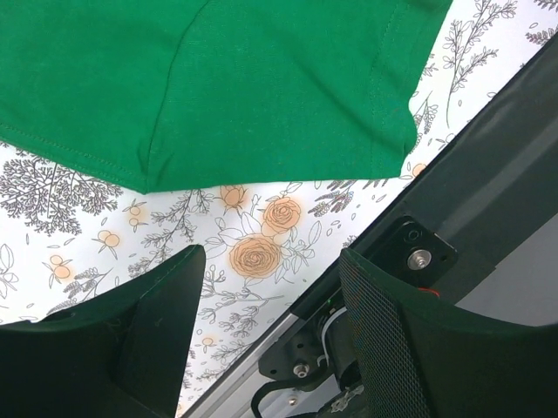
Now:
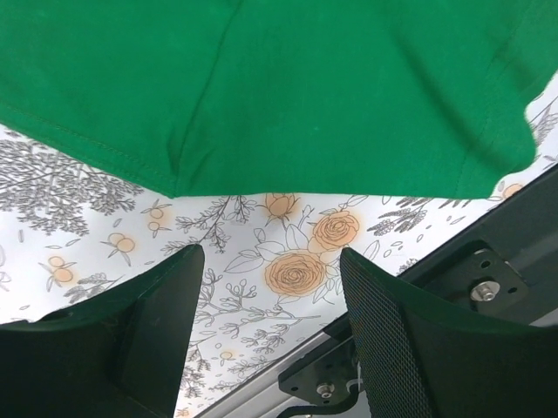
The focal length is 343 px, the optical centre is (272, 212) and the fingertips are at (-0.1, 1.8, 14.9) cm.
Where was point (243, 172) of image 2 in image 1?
[198, 169]
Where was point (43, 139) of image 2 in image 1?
[43, 154]
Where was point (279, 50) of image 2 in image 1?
[212, 75]
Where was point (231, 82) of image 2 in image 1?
[180, 100]
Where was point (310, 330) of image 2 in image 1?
[278, 310]
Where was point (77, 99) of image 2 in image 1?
[68, 122]
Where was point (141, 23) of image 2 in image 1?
[111, 64]
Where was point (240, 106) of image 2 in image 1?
[189, 118]
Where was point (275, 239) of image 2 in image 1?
[233, 226]
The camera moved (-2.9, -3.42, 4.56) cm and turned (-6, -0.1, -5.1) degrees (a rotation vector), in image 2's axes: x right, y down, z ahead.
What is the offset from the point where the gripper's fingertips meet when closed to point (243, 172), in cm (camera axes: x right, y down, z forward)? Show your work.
In image 1: (198, 169)
Lens distortion: small
With the camera's turn undone = (198, 169) rotated by (6, 0.1, 5.1) degrees = (203, 125)
Disparity in y = 125 - 172 = -47 px
Pixels from centre = 125 - 212 = -87 px
Depth = (focal length * move down - pixels from centre * move ahead) / disparity = (343 * (-3.42) - (-87) * 4.56) / (-47) = (-1173.06 - (-396.72)) / (-47) = -776.34 / (-47) = 16.5 cm
Right of the camera = (x - centre x) * depth / focal length = (243 - 272) * 16.5 / 343 = -1.4 cm
Down from the camera = (y - centre y) * depth / focal length = (172 - 212) * 16.5 / 343 = -1.9 cm
Offset = (right, down, depth) - fingertips = (-1.4, -1.9, 16.5) - (-0.1, 1.8, 14.9) = (-1.3, -3.7, 1.6) cm
Would closing now pinch that exact spot? no
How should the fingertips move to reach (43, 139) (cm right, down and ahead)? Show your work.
In image 1: (43, 154)
Lens distortion: small
With the camera's turn undone = (43, 154) rotated by (6, 0.1, 5.1) degrees = (46, 96)
Disparity in y = 96 - 139 = -43 px
Pixels from centre = 96 - 212 = -116 px
Depth = (focal length * move down - pixels from centre * move ahead) / disparity = (343 * (-3.42) - (-116) * 4.56) / (-43) = (-1173.06 - (-528.96)) / (-43) = -644.1 / (-43) = 15.0 cm
Right of the camera ~ -10.2 cm
Down from the camera ~ -3.2 cm
Offset = (right, down, depth) - fingertips = (-10.2, -3.2, 15.0) - (-0.1, 1.8, 14.9) = (-10.1, -5.0, 0.1) cm
Would closing now pinch that exact spot? no
